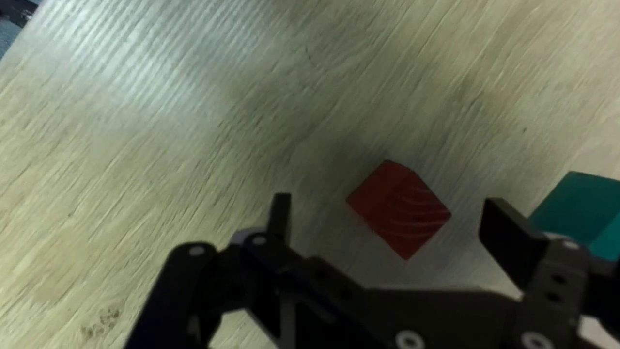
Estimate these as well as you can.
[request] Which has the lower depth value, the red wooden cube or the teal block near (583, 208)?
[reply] the red wooden cube
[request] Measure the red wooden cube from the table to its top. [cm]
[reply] 3.9 centimetres
